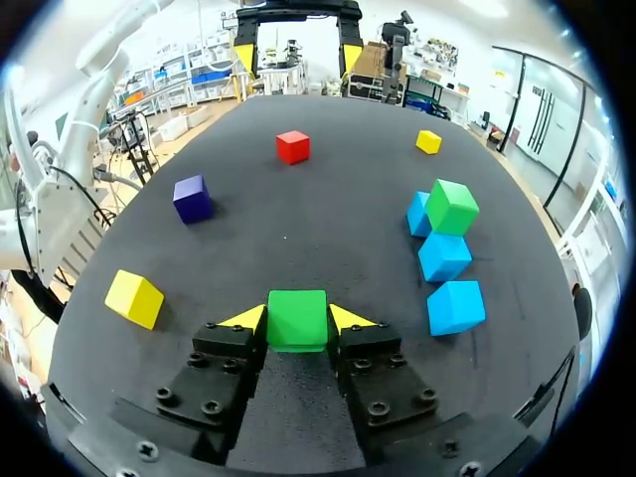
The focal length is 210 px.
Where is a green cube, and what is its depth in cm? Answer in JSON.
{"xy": [296, 313], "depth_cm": 9.8}
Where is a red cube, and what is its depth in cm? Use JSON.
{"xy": [292, 144], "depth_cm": 22.8}
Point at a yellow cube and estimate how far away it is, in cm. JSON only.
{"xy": [133, 297], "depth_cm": 9.6}
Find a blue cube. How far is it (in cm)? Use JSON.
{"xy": [455, 307], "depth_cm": 9.7}
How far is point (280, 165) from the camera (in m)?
0.24
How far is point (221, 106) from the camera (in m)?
3.12
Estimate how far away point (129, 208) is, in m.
0.20
